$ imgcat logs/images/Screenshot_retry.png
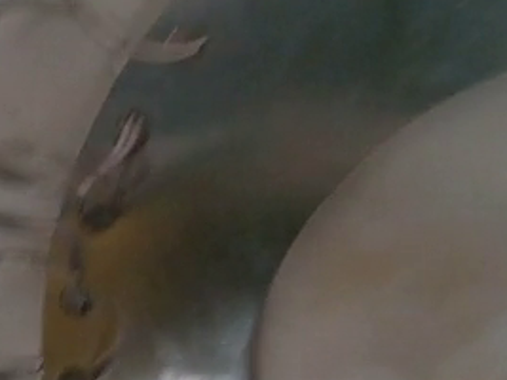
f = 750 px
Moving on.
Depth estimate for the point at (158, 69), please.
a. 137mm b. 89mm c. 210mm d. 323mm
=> b. 89mm
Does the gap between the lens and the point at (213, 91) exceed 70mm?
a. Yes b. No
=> a. Yes
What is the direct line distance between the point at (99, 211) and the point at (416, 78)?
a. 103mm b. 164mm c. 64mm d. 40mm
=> d. 40mm
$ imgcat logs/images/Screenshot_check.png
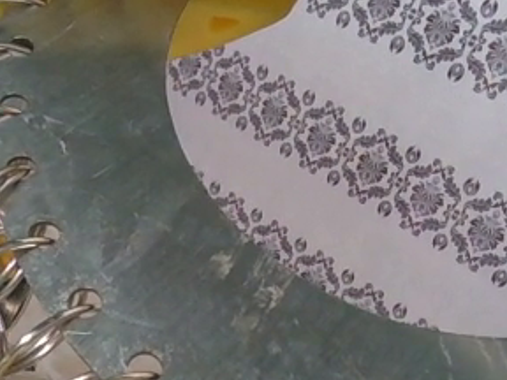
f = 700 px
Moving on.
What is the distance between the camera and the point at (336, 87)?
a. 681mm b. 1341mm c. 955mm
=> a. 681mm
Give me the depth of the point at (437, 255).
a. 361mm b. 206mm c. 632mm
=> c. 632mm
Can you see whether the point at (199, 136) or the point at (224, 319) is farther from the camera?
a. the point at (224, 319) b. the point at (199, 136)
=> b. the point at (199, 136)
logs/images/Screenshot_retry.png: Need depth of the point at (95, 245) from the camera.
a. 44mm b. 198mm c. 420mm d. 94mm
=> d. 94mm
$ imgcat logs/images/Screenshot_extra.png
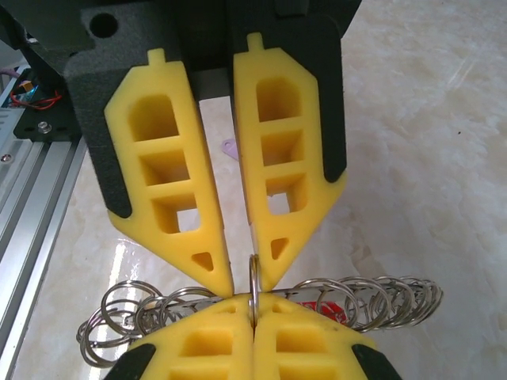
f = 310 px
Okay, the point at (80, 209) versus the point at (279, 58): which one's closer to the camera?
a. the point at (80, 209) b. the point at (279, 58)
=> b. the point at (279, 58)
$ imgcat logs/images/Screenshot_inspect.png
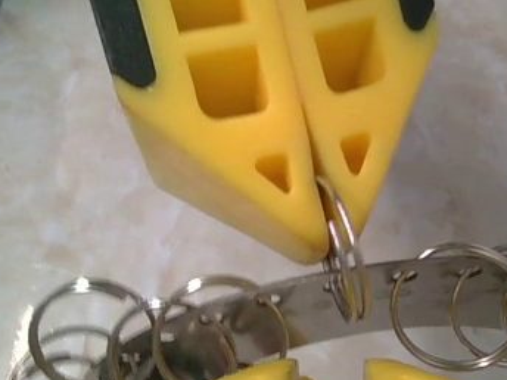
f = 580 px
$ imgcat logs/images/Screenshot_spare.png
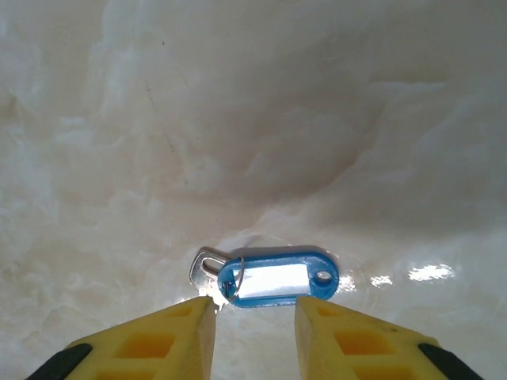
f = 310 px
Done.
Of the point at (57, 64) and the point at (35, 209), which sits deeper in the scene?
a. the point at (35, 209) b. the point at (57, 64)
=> a. the point at (35, 209)
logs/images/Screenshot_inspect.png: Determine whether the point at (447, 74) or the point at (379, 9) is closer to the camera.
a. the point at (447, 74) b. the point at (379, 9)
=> b. the point at (379, 9)
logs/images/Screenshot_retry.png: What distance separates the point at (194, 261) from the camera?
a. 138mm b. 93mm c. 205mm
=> b. 93mm
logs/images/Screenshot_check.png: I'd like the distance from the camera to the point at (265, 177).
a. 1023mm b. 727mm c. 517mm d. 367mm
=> b. 727mm
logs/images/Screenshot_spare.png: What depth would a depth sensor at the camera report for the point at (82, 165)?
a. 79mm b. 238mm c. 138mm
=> c. 138mm
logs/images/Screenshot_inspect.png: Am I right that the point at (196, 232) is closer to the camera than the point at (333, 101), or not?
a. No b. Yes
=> a. No
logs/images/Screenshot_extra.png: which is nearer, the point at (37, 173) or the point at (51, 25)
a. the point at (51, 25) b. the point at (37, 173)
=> a. the point at (51, 25)
